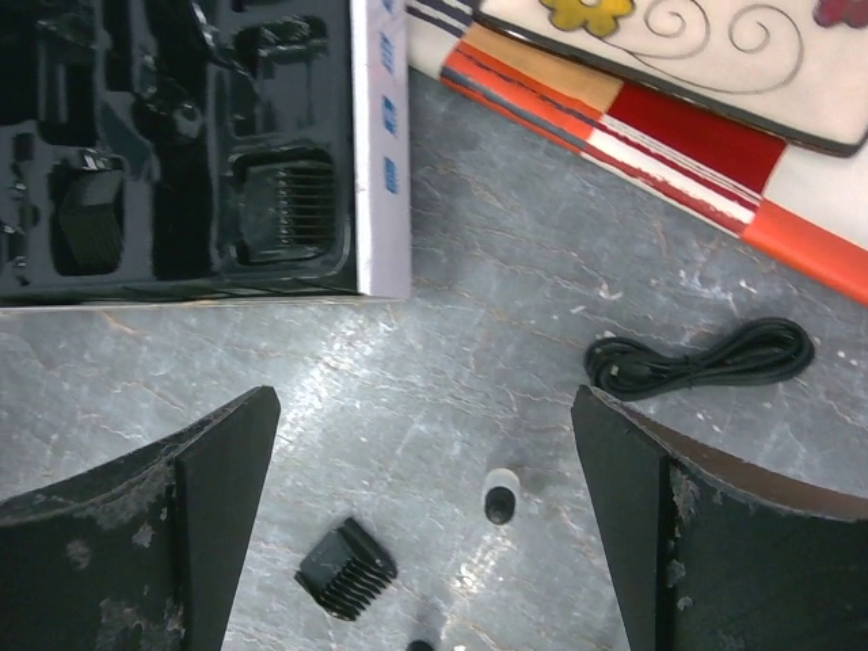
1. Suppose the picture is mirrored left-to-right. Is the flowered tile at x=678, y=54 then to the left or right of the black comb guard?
Left
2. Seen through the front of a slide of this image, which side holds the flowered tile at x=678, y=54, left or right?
Right
